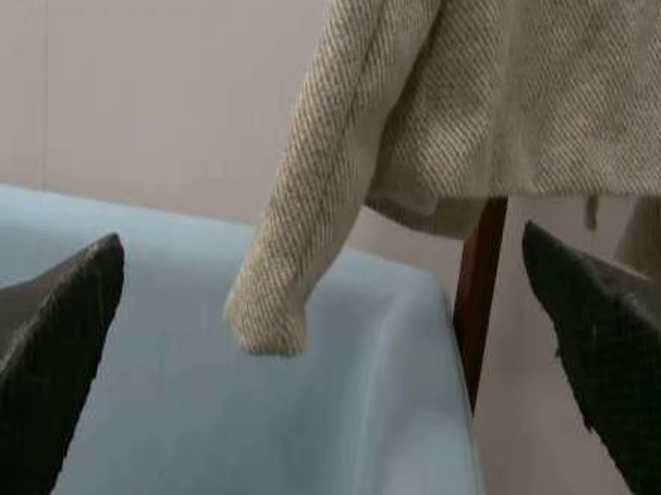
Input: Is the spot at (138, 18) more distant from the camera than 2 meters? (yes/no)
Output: no
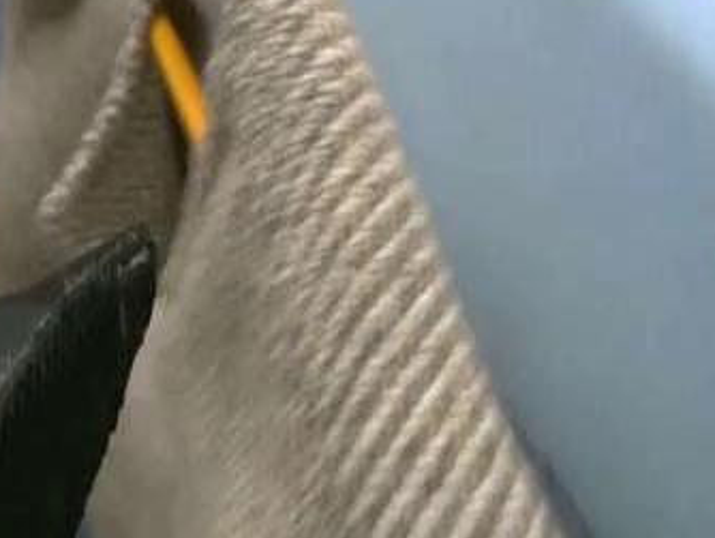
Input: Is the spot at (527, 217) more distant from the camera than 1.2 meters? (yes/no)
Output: no
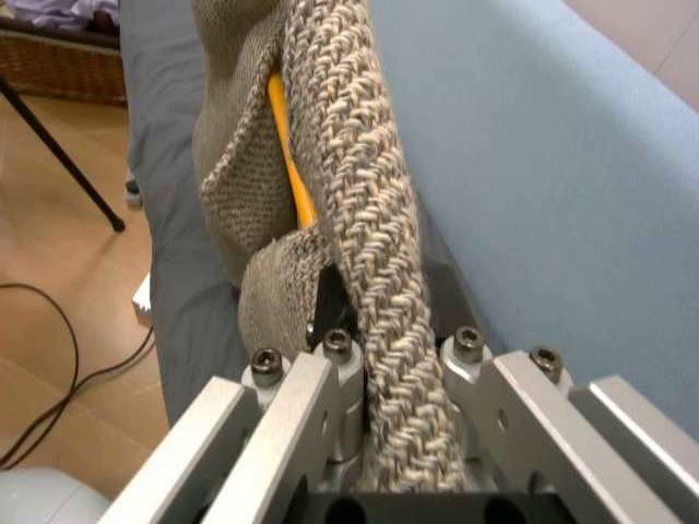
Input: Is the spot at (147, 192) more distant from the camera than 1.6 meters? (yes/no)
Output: no
